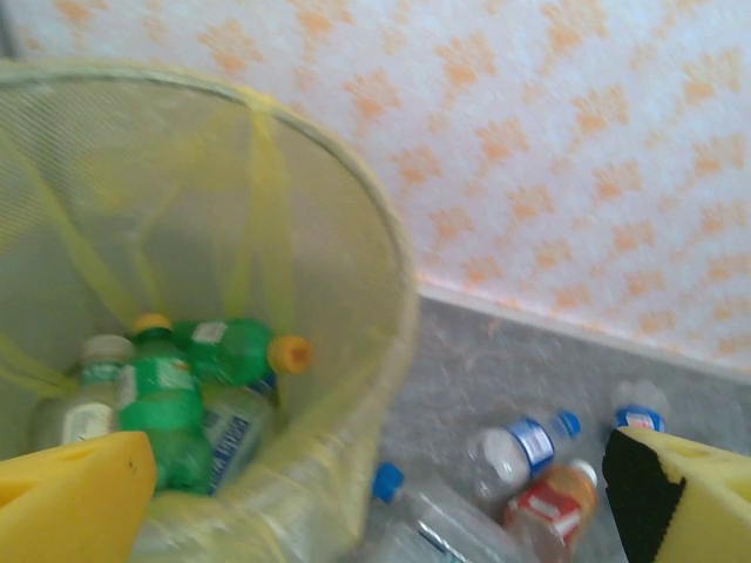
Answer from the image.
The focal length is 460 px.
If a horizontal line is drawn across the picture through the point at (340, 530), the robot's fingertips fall above it.
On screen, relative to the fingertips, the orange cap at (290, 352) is higher.
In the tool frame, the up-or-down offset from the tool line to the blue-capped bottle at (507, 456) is 10.9 inches down.
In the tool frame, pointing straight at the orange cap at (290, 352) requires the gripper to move down.
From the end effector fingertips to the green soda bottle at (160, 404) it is 11.2 inches.
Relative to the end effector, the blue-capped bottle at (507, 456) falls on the right.
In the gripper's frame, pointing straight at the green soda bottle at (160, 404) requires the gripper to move down.
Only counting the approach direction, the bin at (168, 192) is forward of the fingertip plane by 10.0 inches.
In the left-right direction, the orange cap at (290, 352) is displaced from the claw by 2.7 inches to the left.
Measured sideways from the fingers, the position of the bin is 5.9 inches to the left.
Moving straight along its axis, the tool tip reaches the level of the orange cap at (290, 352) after 9.2 inches.
